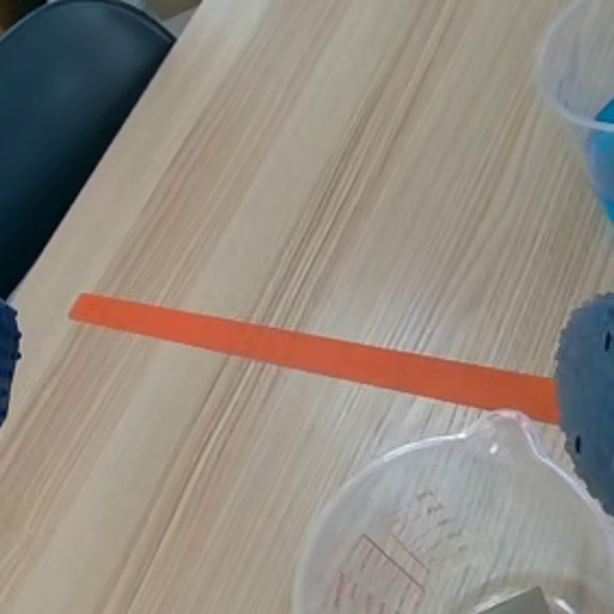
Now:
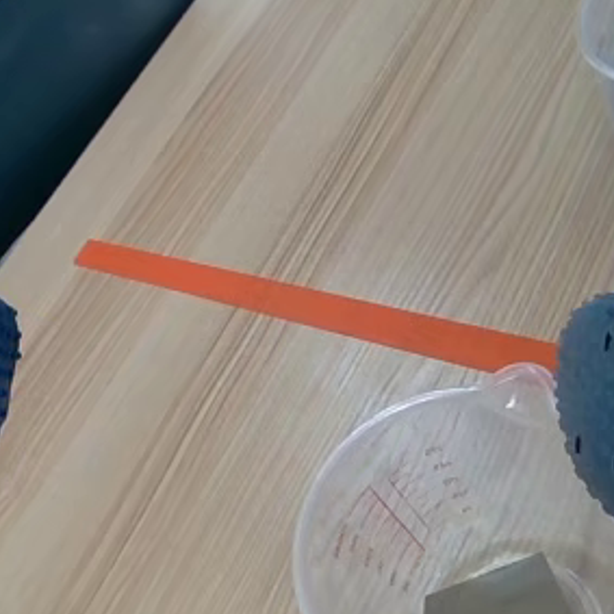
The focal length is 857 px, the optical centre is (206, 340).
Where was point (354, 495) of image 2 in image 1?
[350, 544]
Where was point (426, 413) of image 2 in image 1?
[413, 461]
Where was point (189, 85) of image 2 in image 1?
[171, 135]
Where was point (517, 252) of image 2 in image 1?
[498, 286]
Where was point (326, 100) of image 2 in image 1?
[304, 144]
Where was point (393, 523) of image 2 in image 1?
[391, 567]
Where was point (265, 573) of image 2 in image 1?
out of view
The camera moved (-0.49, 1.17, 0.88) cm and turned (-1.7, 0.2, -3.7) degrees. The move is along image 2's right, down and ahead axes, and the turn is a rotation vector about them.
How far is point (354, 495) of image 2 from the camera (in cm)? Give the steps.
Match in image 1: (350, 544)
Lens distortion: small
Corrected for the turn = (350, 544) rotated by (1.7, -0.2, 3.7) degrees = (333, 526)
Shift in y = 526 - 495 = 31 px
Pixels from centre = 526 - 340 = 186 px
Depth = (focal length × move down - pixels from centre × move ahead) / shift = (857 × 1.17 - 186 × 0.88) / 31 = (1002.69 - 163.68) / 31 = 839.01 / 31 = 27.1 cm
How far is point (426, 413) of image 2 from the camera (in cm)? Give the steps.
Match in image 1: (413, 461)
Lens distortion: small
Corrected for the turn = (413, 461) rotated by (1.7, -0.2, 3.7) degrees = (402, 448)
Shift in y = 448 - 413 = 35 px
Pixels from centre = 448 - 340 = 108 px
Depth = (focal length × move down - pixels from centre × move ahead) / shift = (857 × 1.17 - 108 × 0.88) / 35 = (1002.69 - 95.04) / 35 = 907.65 / 35 = 25.9 cm
